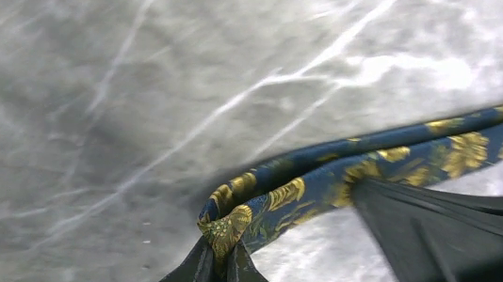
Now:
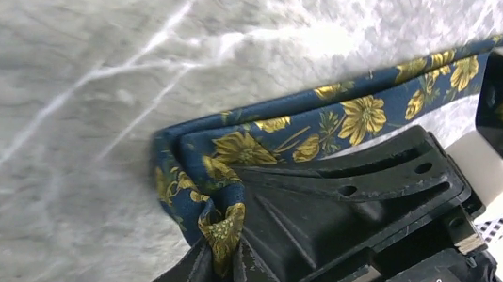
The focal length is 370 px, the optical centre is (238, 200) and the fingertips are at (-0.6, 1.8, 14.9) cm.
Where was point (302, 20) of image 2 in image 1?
[441, 52]
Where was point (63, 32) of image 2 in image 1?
[259, 37]
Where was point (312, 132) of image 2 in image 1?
[424, 163]
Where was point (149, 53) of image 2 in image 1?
[317, 66]
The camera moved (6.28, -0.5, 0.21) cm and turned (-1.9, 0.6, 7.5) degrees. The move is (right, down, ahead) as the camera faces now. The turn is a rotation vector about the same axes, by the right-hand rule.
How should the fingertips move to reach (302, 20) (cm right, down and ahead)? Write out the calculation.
Match in image 1: (441, 52)
Lens distortion: small
Without the rotation = (441, 52) rotated by (1.9, -0.6, -7.5) degrees = (417, 13)
Disparity in x = 417 - 302 = 115 px
Pixels from centre = 417 - 238 = 179 px
Depth = (focal length × move right - pixels from centre × move ahead) / disparity = (370 × 6.28 - 179 × 0.21) / 115 = (2323.6 - 37.59) / 115 = 2286.01 / 115 = 19.9 cm
Right of the camera ≈ 3.5 cm
Down from the camera ≈ -9.8 cm
From the fingertips = (right, down, depth) - fingertips = (3.5, -9.8, 19.9) - (-0.6, 1.8, 14.9) = (4.1, -11.6, 5.0) cm
Between the fingers? no
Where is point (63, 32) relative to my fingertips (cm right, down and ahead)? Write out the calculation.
Match in image 1: (259, 37)
Lens distortion: small
Without the rotation = (259, 37) rotated by (1.9, -0.6, -7.5) degrees = (233, 21)
Disparity in x = 233 - 63 = 170 px
Pixels from centre = 233 - 238 = -5 px
Depth = (focal length × move right - pixels from centre × move ahead) / disparity = (370 × 6.28 - (-5) × 0.21) / 170 = (2323.6 - (-1.05)) / 170 = 2324.65 / 170 = 13.7 cm
Right of the camera = (x - centre x) × depth / focal length = (63 - 238) × 13.7 / 370 = -6.5 cm
Down from the camera = (y - centre y) × depth / focal length = (32 - 200) × 13.7 / 370 = -6.2 cm
From the fingertips = (right, down, depth) - fingertips = (-6.5, -6.2, 13.7) - (-0.6, 1.8, 14.9) = (-5.9, -8.0, -1.2) cm
Between the fingers? no
